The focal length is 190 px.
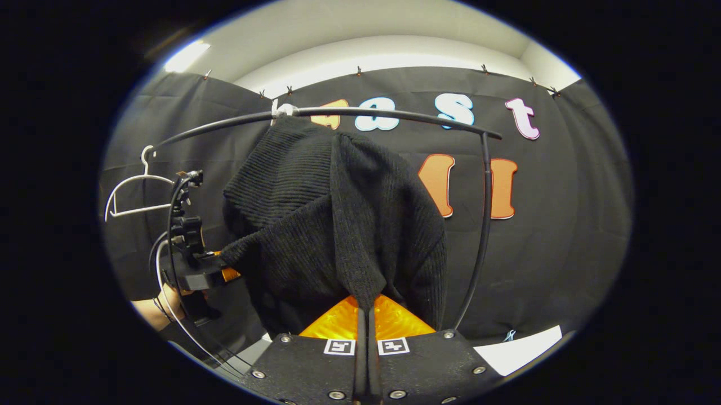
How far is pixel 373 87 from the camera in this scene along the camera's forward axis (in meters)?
0.93

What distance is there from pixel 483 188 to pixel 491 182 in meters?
0.51

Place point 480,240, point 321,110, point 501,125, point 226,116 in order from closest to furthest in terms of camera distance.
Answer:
point 321,110, point 480,240, point 501,125, point 226,116

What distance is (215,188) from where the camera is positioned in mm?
922

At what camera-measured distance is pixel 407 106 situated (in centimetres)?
85.6

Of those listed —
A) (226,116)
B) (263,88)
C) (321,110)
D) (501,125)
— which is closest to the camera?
(321,110)

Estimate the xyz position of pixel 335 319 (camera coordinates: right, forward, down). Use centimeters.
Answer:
(-1.8, 9.4, 8.2)

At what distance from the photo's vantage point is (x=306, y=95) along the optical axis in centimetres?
111.6

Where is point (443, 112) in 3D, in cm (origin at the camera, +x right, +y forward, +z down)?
(43.8, 78.9, -58.9)

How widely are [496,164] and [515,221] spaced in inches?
13.92

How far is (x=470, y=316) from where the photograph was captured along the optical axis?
0.76m

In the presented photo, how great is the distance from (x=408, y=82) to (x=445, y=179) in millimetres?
743

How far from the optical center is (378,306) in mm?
110

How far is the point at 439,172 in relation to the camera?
0.80 m

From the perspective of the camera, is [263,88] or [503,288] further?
[263,88]

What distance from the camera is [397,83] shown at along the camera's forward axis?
86.8 cm

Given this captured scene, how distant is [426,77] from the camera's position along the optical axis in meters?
0.80

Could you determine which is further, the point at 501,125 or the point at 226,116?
the point at 226,116

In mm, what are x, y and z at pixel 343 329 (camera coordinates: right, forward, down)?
(-12, 83, 83)

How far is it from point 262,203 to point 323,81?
1.46 meters

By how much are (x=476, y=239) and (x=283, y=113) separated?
949 mm

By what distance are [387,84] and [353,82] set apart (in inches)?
10.32
